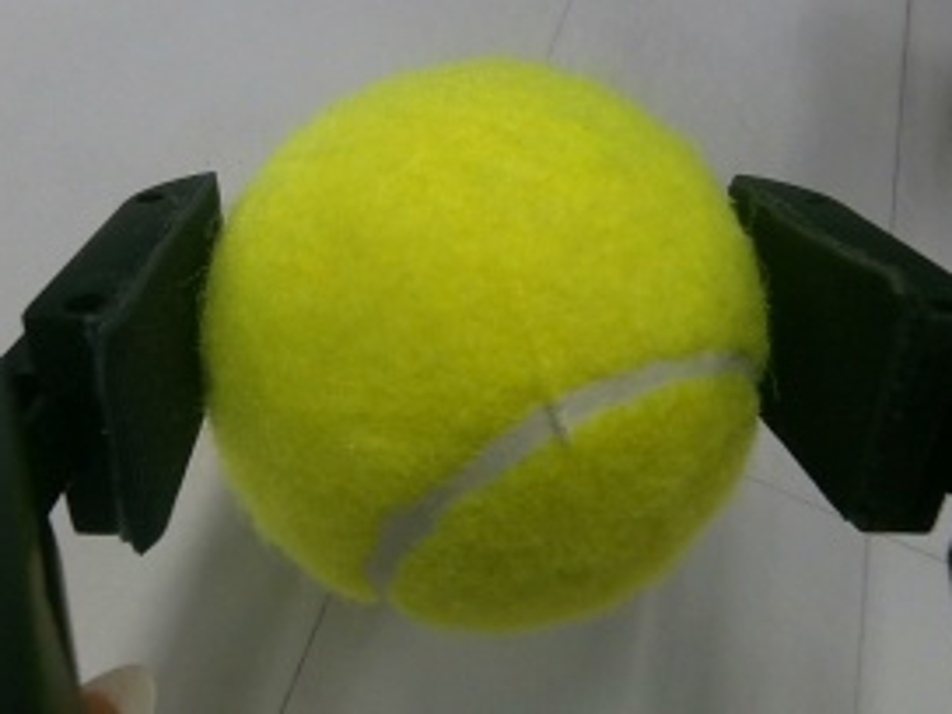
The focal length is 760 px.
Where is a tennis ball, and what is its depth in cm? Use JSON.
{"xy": [481, 320], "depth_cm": 5.7}
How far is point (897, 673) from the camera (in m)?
0.133
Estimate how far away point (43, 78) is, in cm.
15.7
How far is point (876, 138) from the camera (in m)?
0.197
